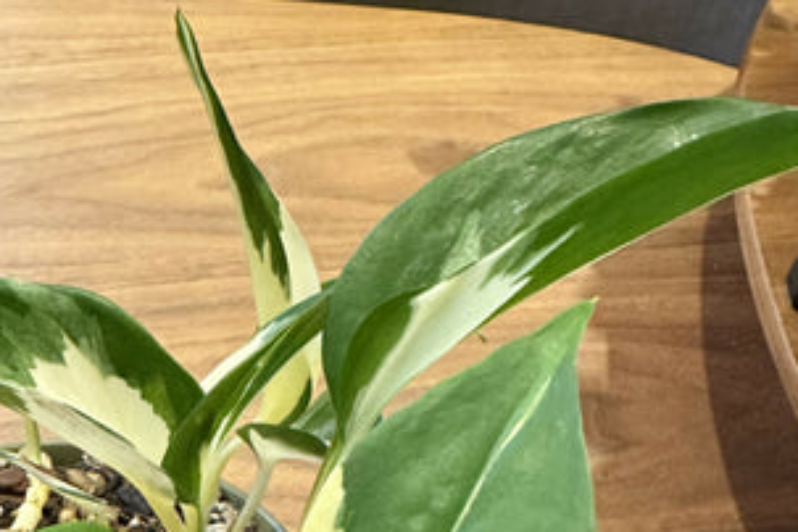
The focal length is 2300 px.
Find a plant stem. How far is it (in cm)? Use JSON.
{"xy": [32, 493], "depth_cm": 54.5}
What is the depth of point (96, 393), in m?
0.475
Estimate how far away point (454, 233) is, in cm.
45.5
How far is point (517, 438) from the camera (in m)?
0.405
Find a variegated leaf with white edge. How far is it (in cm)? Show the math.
Location: (262, 240)
Opposite edges: (183, 14), (304, 399)
Size in pixels = sqrt((304 - 183)^2 + (399 - 14)^2) = 404 px
Physical size: about 8.9 cm
Distance from the camera = focal length * physical size / size in pixels = 2300 * 8.9 / 404 = 50.7 cm
